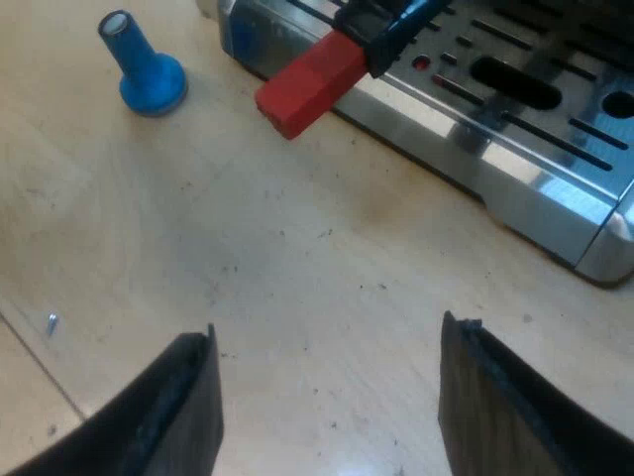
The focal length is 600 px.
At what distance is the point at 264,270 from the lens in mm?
390

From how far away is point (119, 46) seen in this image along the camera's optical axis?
0.411 m

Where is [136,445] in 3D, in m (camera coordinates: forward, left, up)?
(0.078, 0.024, -0.025)

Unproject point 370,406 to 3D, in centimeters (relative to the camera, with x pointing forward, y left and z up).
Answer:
(34.1, -2.5, -8.8)

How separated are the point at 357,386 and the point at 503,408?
26.1 cm

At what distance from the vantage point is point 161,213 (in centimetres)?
42.3

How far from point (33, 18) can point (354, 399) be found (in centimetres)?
44.2

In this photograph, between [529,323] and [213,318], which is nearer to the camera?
[529,323]

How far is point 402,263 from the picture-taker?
376mm

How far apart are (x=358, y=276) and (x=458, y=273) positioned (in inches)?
2.39

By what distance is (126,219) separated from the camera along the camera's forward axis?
426 mm

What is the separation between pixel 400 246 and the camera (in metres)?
0.380

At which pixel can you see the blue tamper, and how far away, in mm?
[144,64], 433 mm

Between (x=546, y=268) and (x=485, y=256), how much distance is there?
0.035 metres

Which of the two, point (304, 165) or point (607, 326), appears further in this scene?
point (304, 165)

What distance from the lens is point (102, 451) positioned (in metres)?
0.076

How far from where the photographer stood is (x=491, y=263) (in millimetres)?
366

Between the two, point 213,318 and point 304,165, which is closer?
point 213,318
